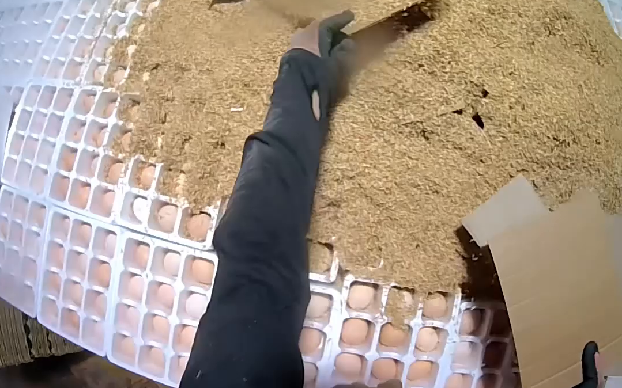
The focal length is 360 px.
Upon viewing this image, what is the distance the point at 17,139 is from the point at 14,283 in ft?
1.045

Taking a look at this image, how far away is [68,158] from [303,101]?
1.790ft

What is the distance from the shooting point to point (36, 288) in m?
0.527

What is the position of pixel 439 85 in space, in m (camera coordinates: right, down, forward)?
(0.185, -0.153, 0.466)

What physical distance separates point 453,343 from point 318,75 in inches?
17.39

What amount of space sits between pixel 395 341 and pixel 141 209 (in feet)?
1.555

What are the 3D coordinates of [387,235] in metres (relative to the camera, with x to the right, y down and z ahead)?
(0.112, 0.062, 0.508)

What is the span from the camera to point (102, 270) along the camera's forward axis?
0.555 meters

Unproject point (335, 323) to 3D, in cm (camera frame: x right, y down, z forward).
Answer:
(3.7, 19.3, 50.2)

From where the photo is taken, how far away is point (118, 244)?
53.2cm

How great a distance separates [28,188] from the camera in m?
0.564

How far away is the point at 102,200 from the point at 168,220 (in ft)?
0.528

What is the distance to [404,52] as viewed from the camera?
1.516 feet

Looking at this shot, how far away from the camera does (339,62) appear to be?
1.371 feet

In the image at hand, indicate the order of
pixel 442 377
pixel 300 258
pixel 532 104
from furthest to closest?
1. pixel 442 377
2. pixel 532 104
3. pixel 300 258

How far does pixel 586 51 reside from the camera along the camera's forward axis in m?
0.438

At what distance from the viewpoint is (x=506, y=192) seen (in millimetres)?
423

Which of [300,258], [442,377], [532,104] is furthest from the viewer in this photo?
[442,377]

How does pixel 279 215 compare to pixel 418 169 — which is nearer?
pixel 279 215

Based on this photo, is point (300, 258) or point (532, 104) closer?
point (300, 258)

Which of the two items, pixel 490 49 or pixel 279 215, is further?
pixel 490 49

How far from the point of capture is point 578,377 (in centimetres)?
31.9

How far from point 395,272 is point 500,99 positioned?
0.967 feet
